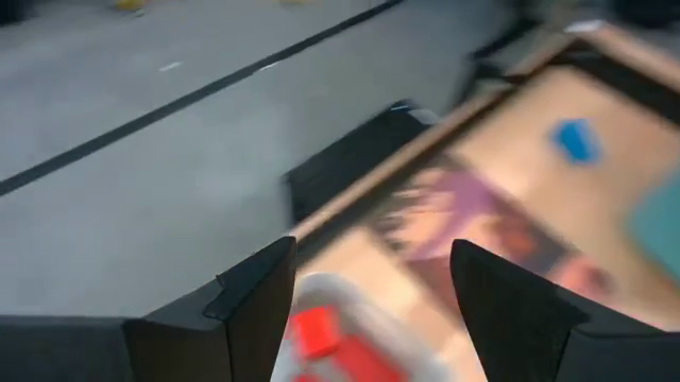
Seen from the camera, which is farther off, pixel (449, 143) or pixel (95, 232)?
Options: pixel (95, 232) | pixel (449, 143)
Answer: pixel (95, 232)
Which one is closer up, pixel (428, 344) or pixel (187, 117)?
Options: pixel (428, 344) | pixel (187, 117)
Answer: pixel (428, 344)
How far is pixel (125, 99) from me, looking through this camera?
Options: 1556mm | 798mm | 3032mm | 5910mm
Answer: 1556mm
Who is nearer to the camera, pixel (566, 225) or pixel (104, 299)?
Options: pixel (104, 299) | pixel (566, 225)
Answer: pixel (566, 225)
